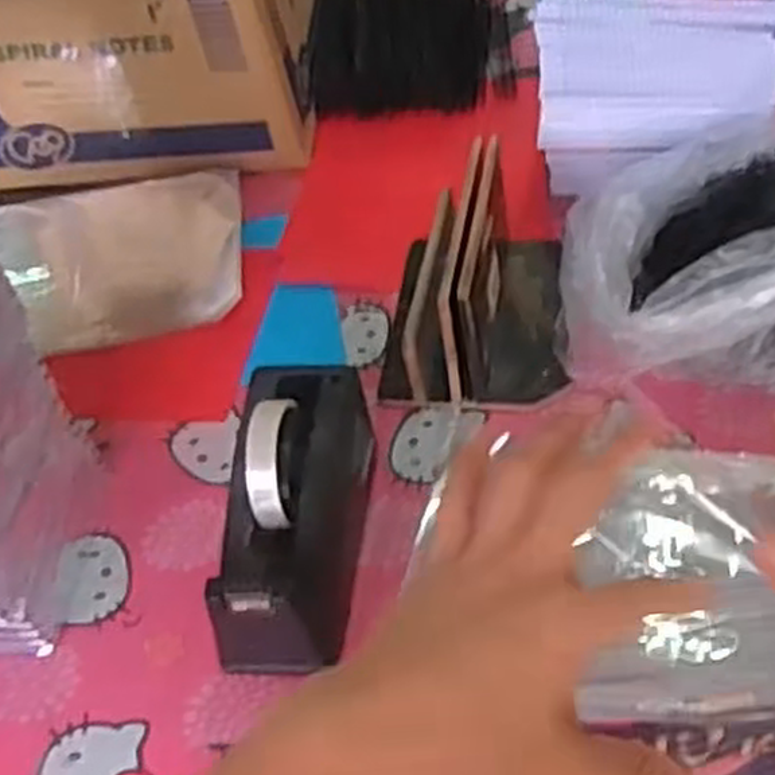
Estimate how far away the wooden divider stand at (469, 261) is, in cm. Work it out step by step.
Edge pixels: (479, 136), (479, 405)
True span: about 21.6 cm
Span in pixels = 405 - 136 = 269 px
Focal length: about 1040 px
Depth = focal length * true span / span in pixels = 1040 * 21.6 / 269 = 83.5 cm
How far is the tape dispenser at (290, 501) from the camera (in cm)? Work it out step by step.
Edge pixels: (319, 367), (264, 673)
True span: about 20.7 cm
Span in pixels = sqrt((319 - 264)^2 + (673 - 367)^2) = 311 px
Depth = focal length * true span / span in pixels = 1040 * 20.7 / 311 = 69.2 cm
